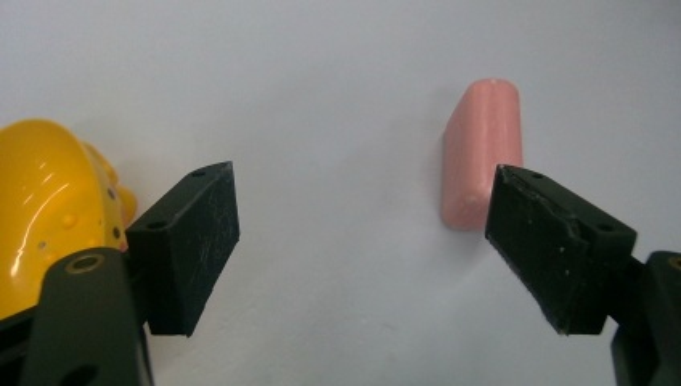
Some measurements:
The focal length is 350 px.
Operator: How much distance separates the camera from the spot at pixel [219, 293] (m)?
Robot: ~0.198 m.
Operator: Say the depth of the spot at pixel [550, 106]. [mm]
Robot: ~253 mm.
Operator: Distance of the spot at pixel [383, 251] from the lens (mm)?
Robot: ~211 mm.
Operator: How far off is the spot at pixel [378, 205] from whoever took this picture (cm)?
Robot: ~22.2 cm.
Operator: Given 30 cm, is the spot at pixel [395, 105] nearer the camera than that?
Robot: Yes.
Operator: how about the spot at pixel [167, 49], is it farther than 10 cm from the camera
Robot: Yes.
